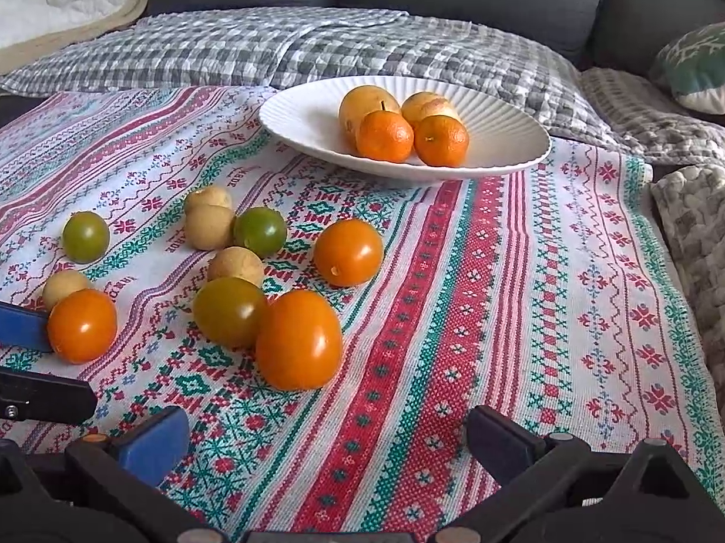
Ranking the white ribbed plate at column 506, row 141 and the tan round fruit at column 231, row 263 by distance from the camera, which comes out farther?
the white ribbed plate
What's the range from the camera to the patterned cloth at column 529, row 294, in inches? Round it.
8 in
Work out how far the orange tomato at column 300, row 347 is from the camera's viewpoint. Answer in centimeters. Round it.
15 cm
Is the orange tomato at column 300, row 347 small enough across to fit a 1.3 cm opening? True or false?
false
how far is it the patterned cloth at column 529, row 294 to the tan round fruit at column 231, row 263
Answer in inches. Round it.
6 in
